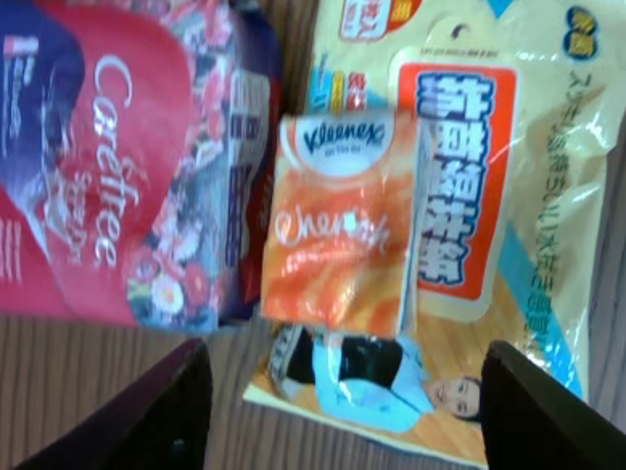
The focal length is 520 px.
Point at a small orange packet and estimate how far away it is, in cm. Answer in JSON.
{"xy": [353, 156], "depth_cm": 18.4}
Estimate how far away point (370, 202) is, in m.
0.181
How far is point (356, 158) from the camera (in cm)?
18.3
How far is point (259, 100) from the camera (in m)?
0.204
